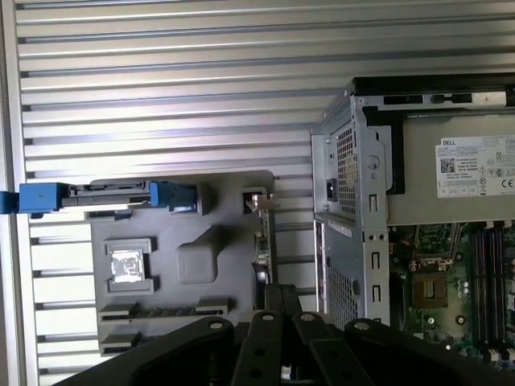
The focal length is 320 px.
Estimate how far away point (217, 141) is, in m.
0.38
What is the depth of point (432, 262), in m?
0.36
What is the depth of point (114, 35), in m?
0.37
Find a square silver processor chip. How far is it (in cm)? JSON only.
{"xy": [127, 268], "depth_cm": 36.1}
